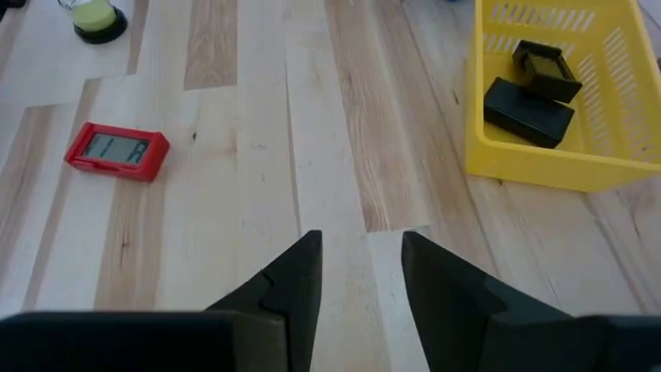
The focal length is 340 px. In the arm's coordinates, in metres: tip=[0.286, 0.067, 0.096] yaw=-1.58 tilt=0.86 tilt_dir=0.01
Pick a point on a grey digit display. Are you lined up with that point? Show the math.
Grey digit display: at (108, 148)
Going straight down, the gripper lands at: (351, 304)
Gap right in the image ≈ -0.178 m
Gap up in the image ≈ 0.109 m
Image right, in the arm's axes = (cos(yaw), sin(yaw)) = (cos(-1.58), sin(-1.58)) = (-0.009, -1.000)
Image up, in the arm's axes = (-sin(yaw), cos(yaw)) = (1.000, -0.009)
Move = gap right × image right + gap up × image up = -0.178 × (-0.009, -1.000) + 0.109 × (1.000, -0.009) = (0.111, 0.177) m
Goal = tip + move = (0.286, 0.067) + (0.111, 0.177) = (0.397, 0.244) m
Distance to move = √(0.111² + 0.177²) = 0.209 m
Lined up (within 0.02 m)? 0.209 ≥ 0.02, so no
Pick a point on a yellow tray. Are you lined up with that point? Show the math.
Yellow tray: at (611, 37)
Going straight down, the gripper lands at: (351, 304)
Gap right in the image ≈ 0.195 m
Gap up in the image ≈ 0.180 m
Image right, in the arm's axes = (cos(yaw), sin(yaw)) = (cos(-1.58), sin(-1.58)) = (-0.009, -1.000)
Image up, in the arm's axes = (-sin(yaw), cos(yaw)) = (1.000, -0.009)
Move = gap right × image right + gap up × image up = 0.195 × (-0.009, -1.000) + 0.180 × (1.000, -0.009) = (0.178, -0.197) m
Goal = tip + move = (0.286, 0.067) + (0.178, -0.197) = (0.464, -0.130) m
Distance to move = √(0.178² + (-0.197)²) = 0.266 m
Lined up (within 0.02 m)? 0.266 ≥ 0.02, so no
